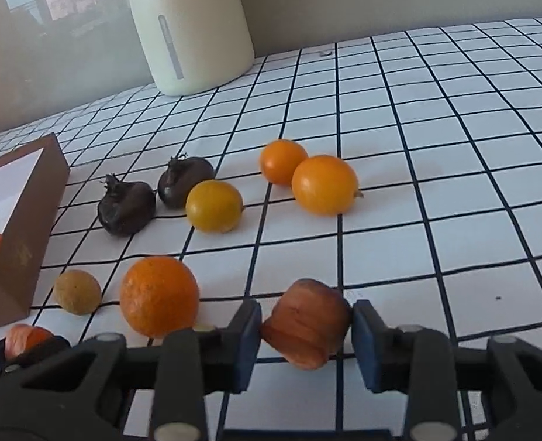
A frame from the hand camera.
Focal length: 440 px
**I need the actual distance from the spot at [269, 177] to the spot at [273, 370], not the on-screen one. Roughly is fine.**
5 in

**How far does the spot at [506, 250] lie from the point of view of this shot? Roughly is fine.**
7 in

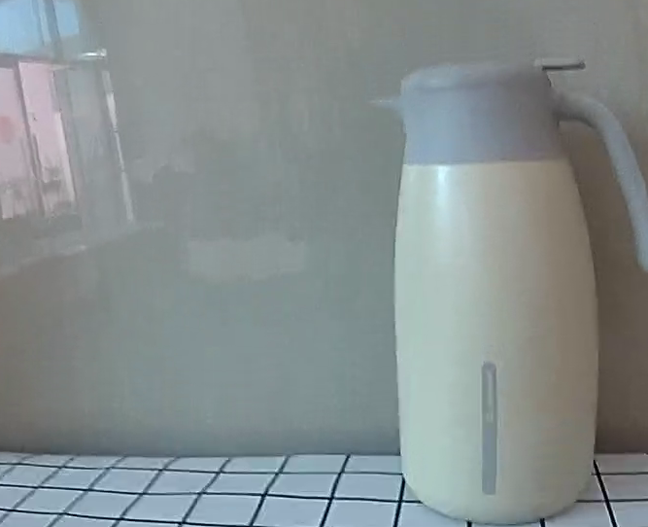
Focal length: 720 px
**I need the actual distance from the spot at [32, 344] to the spot at [386, 301], not the on-screen one. Roughly is fine.**
12 in

**How far does the spot at [603, 101] lie from the point of view of this shot? Roughly is fine.**
19 in

